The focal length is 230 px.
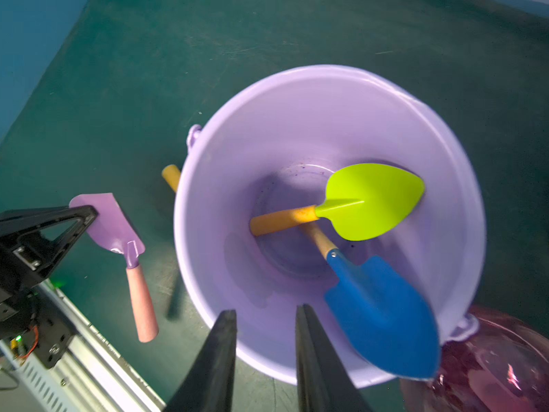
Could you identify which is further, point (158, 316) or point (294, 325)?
point (158, 316)

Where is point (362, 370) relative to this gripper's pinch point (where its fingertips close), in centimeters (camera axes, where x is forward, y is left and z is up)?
(5.9, -6.3, -5.1)

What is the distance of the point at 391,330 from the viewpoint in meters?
0.161

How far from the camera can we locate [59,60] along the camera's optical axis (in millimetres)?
423

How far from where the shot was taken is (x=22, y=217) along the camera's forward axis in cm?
19.9

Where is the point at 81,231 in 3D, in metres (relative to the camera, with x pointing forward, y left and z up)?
(0.235, 0.210, -0.026)

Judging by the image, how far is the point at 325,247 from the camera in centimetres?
25.5

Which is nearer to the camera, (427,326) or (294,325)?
(427,326)

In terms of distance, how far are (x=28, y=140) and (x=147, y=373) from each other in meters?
0.470

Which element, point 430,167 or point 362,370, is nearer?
point 362,370

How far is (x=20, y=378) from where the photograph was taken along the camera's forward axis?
0.369 m

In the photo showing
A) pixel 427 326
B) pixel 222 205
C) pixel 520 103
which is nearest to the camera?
pixel 427 326

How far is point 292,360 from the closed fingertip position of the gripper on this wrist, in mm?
89

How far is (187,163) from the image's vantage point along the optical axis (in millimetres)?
176

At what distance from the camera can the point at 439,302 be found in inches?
6.30

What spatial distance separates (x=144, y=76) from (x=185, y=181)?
342 mm

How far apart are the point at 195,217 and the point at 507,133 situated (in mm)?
406

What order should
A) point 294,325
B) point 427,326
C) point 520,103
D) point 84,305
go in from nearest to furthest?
point 427,326, point 294,325, point 520,103, point 84,305

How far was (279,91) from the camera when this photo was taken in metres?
0.188

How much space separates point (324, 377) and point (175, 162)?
1.221 ft

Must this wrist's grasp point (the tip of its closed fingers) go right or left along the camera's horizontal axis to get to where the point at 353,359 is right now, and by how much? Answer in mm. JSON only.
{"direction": "right", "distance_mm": 59}

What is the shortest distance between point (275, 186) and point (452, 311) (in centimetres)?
23.6

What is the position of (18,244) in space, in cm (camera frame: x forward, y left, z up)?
(19.0, 23.1, -3.3)

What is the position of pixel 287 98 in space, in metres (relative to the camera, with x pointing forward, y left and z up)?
(0.197, -0.011, 0.087)

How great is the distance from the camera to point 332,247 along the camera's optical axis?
0.251 meters

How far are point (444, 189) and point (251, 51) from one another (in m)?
0.344

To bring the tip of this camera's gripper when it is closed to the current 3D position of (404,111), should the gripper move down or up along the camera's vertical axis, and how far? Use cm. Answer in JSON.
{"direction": "up", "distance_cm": 11.1}
